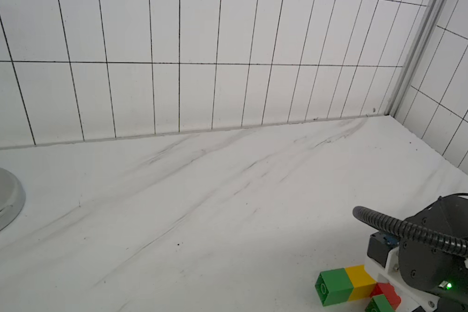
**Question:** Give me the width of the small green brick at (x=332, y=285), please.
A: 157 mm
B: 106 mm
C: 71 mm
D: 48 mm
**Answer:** D

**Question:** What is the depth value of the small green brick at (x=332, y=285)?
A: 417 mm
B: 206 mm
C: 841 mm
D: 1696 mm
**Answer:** A

